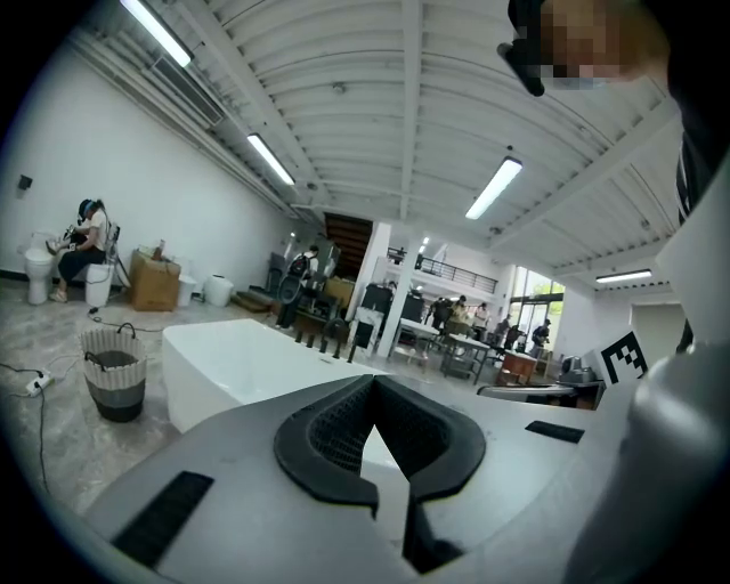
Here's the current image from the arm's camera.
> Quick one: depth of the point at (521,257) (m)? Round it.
Looks like 2.97 m.
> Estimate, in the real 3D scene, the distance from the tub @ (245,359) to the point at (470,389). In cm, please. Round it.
Best guess: 322 cm.
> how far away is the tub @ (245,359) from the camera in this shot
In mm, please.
1047 mm, roughly.
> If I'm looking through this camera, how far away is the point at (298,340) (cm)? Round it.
I'd estimate 114 cm.
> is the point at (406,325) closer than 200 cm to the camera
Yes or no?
No.
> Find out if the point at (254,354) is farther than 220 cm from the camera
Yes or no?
No.
